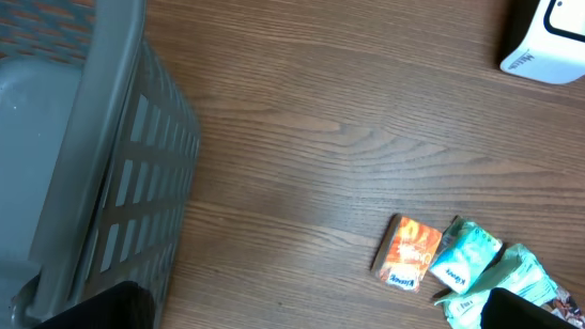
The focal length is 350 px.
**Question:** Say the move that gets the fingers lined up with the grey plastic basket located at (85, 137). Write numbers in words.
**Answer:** Seventy-six millimetres left, thirty-four millimetres up.

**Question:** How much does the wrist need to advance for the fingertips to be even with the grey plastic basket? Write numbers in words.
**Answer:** Thirty-nine millimetres.

